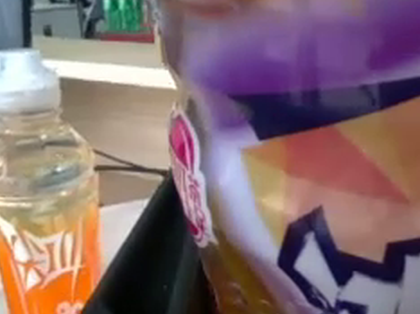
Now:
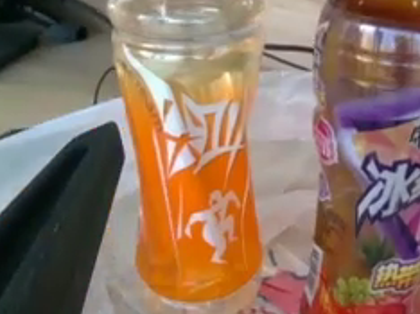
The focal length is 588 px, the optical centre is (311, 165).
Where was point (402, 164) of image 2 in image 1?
hidden
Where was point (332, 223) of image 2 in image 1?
out of view
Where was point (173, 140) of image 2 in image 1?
[22, 265]
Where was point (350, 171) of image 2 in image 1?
hidden
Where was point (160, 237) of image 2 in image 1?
out of view
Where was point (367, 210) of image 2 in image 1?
hidden
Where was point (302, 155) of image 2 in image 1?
hidden
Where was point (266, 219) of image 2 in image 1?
out of view
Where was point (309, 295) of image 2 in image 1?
out of view
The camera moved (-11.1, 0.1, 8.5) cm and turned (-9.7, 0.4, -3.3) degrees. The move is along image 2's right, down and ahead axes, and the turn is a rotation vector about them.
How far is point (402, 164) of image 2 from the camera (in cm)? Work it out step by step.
In image 1: hidden, so can't triangulate
Depth: about 21.2 cm
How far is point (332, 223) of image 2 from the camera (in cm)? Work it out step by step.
In image 1: out of view, so can't triangulate
Depth: about 24.3 cm
